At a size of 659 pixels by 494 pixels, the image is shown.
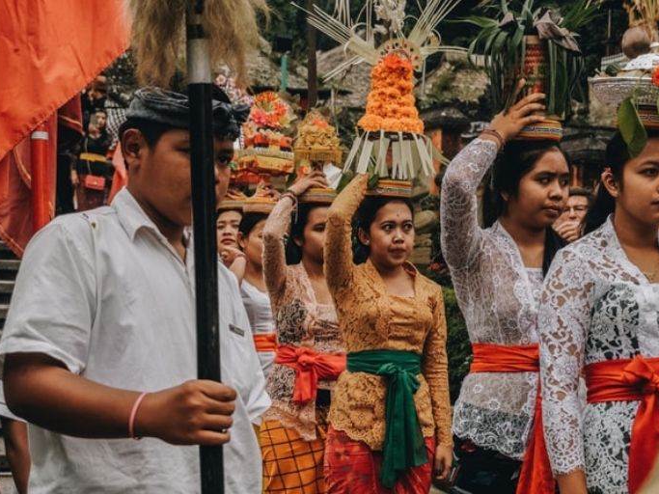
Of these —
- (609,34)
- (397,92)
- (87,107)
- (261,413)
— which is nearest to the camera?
(261,413)

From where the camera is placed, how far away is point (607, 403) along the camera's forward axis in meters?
4.61

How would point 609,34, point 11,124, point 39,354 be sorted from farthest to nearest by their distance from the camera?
point 609,34, point 11,124, point 39,354

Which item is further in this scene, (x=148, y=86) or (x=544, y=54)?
(x=544, y=54)

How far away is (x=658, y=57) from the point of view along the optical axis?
16.7 feet

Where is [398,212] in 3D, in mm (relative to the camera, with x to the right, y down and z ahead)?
(375, -185, 6869)

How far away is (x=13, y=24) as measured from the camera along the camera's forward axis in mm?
5248

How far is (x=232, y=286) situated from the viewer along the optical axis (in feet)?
12.1

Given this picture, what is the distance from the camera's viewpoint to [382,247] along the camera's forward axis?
681 cm

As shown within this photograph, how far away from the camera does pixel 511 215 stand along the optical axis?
5.93 metres

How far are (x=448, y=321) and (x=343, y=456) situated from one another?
705 centimetres

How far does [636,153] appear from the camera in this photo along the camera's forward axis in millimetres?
4720

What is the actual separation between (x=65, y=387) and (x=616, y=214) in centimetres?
263

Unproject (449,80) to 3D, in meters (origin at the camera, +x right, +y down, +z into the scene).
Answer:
(1.94, -2.70, 20.59)

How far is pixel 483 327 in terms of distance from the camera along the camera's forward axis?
19.1 feet

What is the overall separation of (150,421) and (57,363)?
33 cm

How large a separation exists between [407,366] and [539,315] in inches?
76.2

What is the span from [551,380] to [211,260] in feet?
7.03

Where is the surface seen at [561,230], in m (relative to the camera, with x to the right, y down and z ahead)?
(1.45, -0.11, 7.97)

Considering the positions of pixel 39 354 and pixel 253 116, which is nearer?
pixel 39 354

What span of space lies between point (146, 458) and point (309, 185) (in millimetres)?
4364

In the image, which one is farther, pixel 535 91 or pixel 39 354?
pixel 535 91

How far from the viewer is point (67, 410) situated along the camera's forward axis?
2.94 meters
